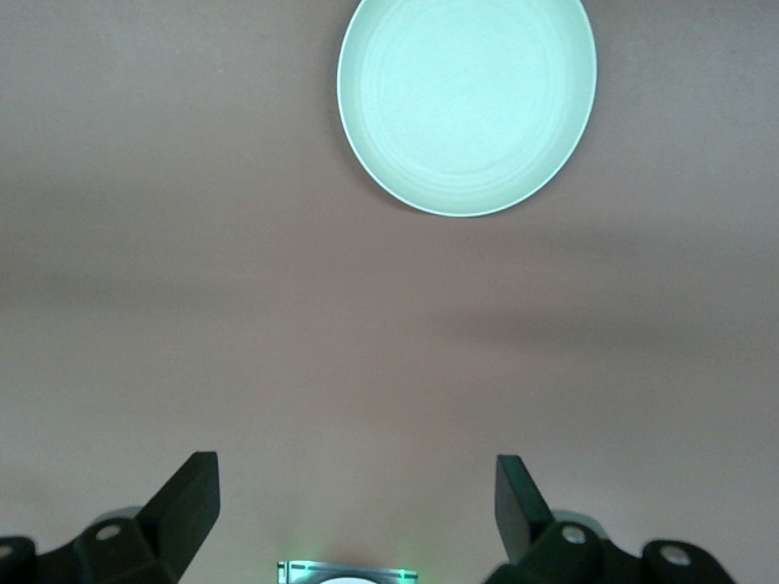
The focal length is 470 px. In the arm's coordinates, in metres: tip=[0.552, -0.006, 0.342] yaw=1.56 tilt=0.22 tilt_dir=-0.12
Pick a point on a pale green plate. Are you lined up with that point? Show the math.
Pale green plate: pixel (469, 105)
Going straight down, the gripper lands at: (386, 244)
Gap right in the picture ≈ 0.080 m
Gap up in the picture ≈ 0.133 m
Picture right, in the arm's axes = (cos(yaw), sin(yaw)) = (cos(1.56), sin(1.56)) = (0.011, 1.000)
Picture up, in the arm's axes = (-sin(yaw), cos(yaw)) = (-1.000, 0.011)
Move = gap right × picture right + gap up × picture up = 0.080 × (0.011, 1.000) + 0.133 × (-1.000, 0.011) = (-0.132, 0.081) m
Target = tip + move = (0.552, -0.006) + (-0.132, 0.081) = (0.420, 0.075) m
Length of the move = √((-0.132)² + 0.081²) = 0.155 m
Lined up (within 0.02 m)? 0.155 ≥ 0.02, so no
